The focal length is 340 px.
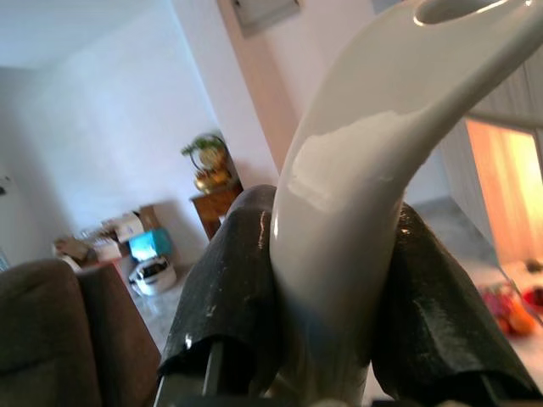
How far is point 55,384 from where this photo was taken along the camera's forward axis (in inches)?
31.12

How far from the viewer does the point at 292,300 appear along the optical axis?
6.0cm

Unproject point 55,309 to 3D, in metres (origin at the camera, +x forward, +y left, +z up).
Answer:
(0.818, 0.514, -0.264)

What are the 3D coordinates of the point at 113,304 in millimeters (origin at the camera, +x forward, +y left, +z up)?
(913, 421, -284)

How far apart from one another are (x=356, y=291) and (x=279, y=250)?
0.015 m

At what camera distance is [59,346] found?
80.5 centimetres

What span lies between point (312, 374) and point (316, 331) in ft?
0.035

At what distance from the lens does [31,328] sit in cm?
79.7

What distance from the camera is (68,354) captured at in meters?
0.809

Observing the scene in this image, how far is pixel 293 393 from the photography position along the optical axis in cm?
6.8

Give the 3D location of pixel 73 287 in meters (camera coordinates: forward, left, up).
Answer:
(0.867, 0.500, -0.227)

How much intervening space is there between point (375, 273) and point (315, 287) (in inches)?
0.40

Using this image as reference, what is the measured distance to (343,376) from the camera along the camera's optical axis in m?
0.065

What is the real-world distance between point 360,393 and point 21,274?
39.59 inches

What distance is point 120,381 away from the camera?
87.0cm

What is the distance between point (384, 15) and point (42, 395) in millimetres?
1023

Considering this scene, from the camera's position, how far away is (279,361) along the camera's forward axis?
0.208ft

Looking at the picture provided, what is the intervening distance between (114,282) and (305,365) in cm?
99.9
